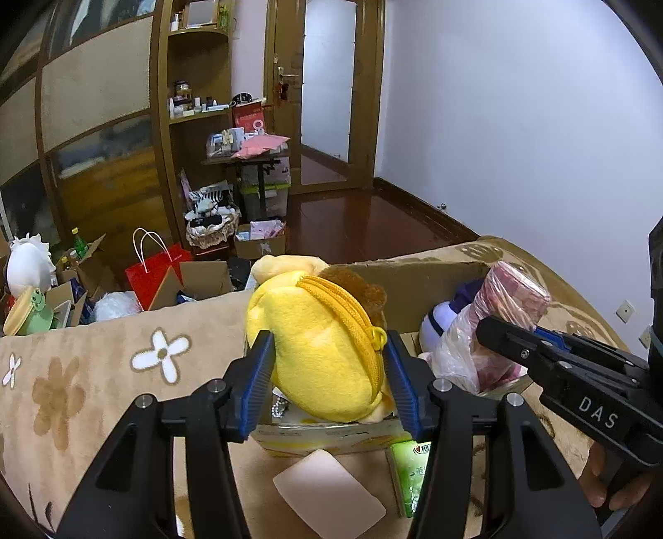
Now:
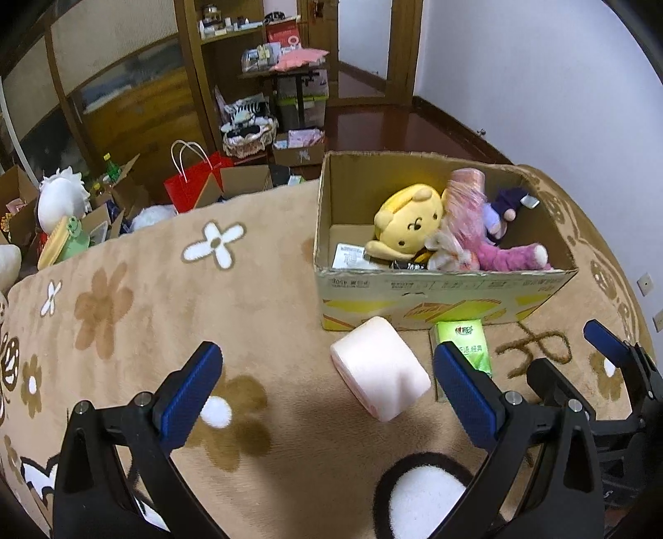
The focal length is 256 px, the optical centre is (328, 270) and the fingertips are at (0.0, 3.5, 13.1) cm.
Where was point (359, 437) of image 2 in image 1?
out of view
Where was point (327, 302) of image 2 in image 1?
[262, 441]
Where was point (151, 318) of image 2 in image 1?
[101, 422]
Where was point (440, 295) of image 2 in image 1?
[387, 430]
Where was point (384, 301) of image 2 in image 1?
[324, 441]
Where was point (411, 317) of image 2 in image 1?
[361, 446]
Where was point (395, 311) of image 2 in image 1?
[340, 445]
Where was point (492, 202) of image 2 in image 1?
[451, 301]
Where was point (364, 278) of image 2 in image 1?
[292, 431]
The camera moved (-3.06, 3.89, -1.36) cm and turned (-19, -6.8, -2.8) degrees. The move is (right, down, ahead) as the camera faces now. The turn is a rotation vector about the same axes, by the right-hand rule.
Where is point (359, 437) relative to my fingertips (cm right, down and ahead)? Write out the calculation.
Same point in image 1: out of view, so can't triangulate
Depth by eye ≈ 19.1 cm
Right of the camera ≈ 2.8 cm
Down from the camera ≈ 14.7 cm
Offset = (right, down, depth) − fingertips = (2.8, 14.7, 19.1) − (0.0, 3.5, 13.1) = (2.8, 11.2, 6.0) cm
Between the fingers? no
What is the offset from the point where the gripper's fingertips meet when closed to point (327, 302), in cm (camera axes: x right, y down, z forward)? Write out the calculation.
Same point in image 1: (262, 441)
Lens distortion: too large to triangulate
Depth by eye ≈ 19.3 cm
Right of the camera = (x − centre x) × depth / focal length = (327 − 328) × 19.3 / 256 = -0.1 cm
Down from the camera = (y − centre y) × depth / focal length = (302 − 270) × 19.3 / 256 = 2.4 cm
Offset = (right, down, depth) − fingertips = (-0.1, 2.4, 19.3) − (0.0, 3.5, 13.1) = (-0.1, -1.1, 6.2) cm
Between the fingers? no
